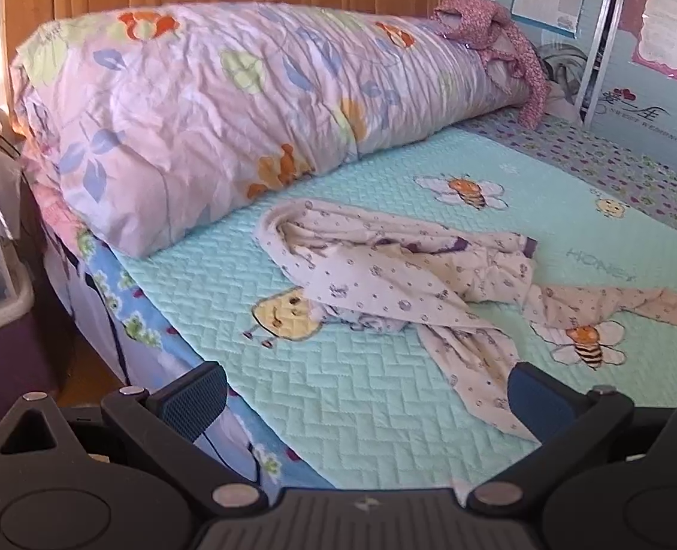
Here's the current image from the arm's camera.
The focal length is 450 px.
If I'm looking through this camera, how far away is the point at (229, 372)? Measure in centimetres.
About 40.3 centimetres.
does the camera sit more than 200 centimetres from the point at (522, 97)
No.
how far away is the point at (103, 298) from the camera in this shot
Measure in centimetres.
About 51.2 centimetres.
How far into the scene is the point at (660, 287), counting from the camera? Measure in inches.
About 23.1 inches.
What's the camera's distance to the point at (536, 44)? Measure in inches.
About 82.3 inches.
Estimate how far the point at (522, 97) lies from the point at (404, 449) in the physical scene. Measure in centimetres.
About 131.9 centimetres.
